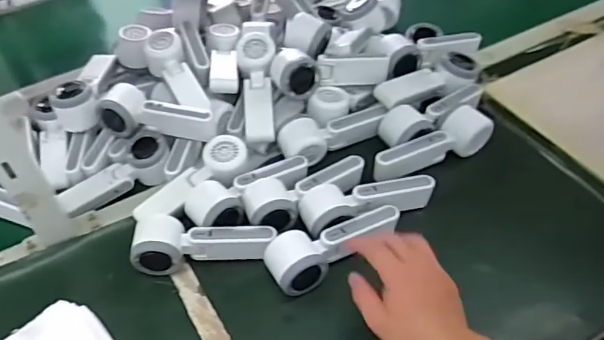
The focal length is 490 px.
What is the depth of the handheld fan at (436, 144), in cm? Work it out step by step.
Edges: (376, 181), (488, 117)
Actual span ≈ 17.0 cm
Span in pixels = √((488 - 376)² + (181 - 117)²) = 129 px
Distance = focal length · actual span / span in pixels = 490 · 17.0 / 129 = 64.6 cm
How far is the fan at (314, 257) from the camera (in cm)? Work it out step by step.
Edges: (280, 289), (394, 206)
Actual span ≈ 16.3 cm
Span in pixels = √((394 - 280)² + (289 - 206)²) = 141 px
Distance = focal length · actual span / span in pixels = 490 · 16.3 / 141 = 56.6 cm
